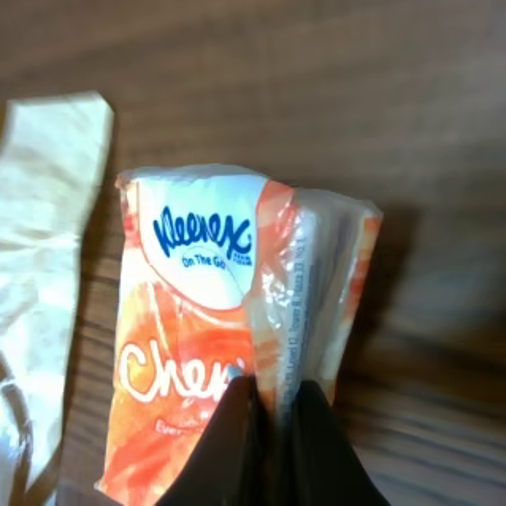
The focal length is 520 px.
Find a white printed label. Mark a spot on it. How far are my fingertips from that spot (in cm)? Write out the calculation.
Where the fingertips would meet: pixel (281, 407), depth ≈ 9.5 cm
White printed label: pixel (197, 211), depth ≈ 10.1 cm
Ahead = object depth - fingertip depth = 10.1 - 9.5 = 0.6 cm
Right of the fingertips ≈ -1.6 cm
Down from the fingertips ≈ -3.6 cm
Distance = √(ahead² + right² + down²) = √(0.6² + (-1.6)² + (-3.6)²) = 4.0 cm
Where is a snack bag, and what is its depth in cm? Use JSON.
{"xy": [246, 254], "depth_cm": 9.5}
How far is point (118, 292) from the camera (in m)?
0.16
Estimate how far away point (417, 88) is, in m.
0.12
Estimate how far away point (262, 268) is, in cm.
9.3
